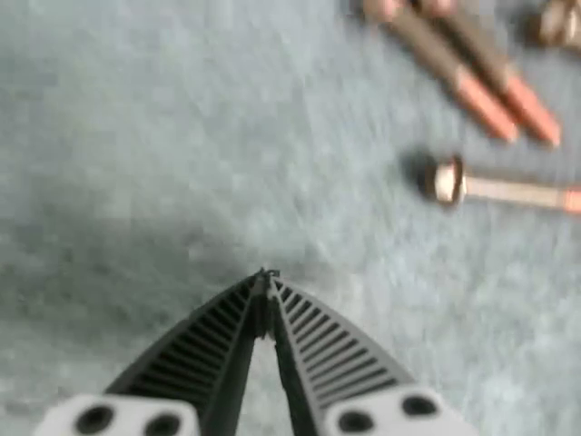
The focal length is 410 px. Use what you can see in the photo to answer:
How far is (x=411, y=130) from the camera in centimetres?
14.8

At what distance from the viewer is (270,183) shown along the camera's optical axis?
0.147 m

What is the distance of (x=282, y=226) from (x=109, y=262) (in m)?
0.062

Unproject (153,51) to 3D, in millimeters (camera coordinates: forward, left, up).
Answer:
(151, 50, 60)

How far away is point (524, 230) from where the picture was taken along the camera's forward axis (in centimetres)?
14.5

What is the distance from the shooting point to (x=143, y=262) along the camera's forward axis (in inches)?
5.71

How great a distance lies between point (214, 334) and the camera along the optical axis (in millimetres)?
100

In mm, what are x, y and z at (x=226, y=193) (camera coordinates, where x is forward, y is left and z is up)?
(147, 23, 8)

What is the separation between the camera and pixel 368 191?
146 millimetres

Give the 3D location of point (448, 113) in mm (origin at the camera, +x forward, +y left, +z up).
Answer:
(148, -57, 37)

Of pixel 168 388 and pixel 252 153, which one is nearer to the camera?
pixel 168 388

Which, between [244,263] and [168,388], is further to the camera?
[244,263]

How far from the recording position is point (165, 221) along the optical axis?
5.75 inches

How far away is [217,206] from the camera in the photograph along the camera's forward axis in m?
0.146

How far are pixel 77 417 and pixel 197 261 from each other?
7.7 centimetres

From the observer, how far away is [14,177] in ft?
0.481

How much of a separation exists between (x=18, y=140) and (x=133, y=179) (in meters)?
0.044

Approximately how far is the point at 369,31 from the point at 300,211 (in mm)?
71

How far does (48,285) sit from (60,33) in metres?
0.092

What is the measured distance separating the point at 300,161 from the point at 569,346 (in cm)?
11.4
